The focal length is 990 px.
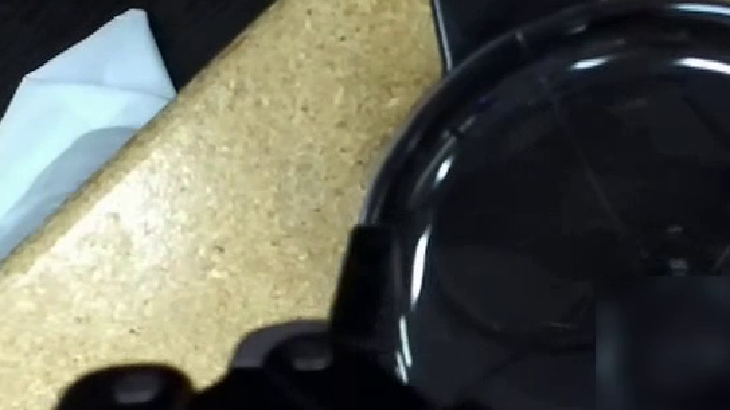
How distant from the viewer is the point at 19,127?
1053mm

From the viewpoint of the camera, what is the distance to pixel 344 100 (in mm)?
257

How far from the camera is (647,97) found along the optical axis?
16.7cm

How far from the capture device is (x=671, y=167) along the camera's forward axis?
168 millimetres

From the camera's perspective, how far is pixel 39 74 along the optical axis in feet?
3.46

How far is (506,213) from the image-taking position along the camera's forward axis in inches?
6.89

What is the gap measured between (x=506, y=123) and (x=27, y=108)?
3.123 feet

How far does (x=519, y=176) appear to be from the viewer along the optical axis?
6.85 inches

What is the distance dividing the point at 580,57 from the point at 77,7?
37.65 inches

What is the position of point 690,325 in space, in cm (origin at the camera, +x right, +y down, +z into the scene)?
(5.6, 2.1, 16.6)

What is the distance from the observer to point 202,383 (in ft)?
0.93

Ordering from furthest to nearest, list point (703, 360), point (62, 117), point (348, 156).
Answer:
1. point (62, 117)
2. point (348, 156)
3. point (703, 360)

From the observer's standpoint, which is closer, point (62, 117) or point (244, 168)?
point (244, 168)

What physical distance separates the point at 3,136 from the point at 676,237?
0.99 metres

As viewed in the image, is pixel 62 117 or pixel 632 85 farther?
pixel 62 117

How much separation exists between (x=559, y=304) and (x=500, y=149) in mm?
30

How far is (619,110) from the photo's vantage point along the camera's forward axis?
0.17m

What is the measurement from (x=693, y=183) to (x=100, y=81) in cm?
93.3

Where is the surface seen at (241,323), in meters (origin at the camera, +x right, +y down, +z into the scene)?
(-0.033, 0.032, 0.277)

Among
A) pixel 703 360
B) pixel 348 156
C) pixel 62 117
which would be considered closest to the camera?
pixel 703 360

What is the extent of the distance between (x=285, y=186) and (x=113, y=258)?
0.05 meters

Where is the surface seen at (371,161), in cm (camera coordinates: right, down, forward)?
(0.2, -1.1, 26.1)

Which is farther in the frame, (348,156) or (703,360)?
(348,156)
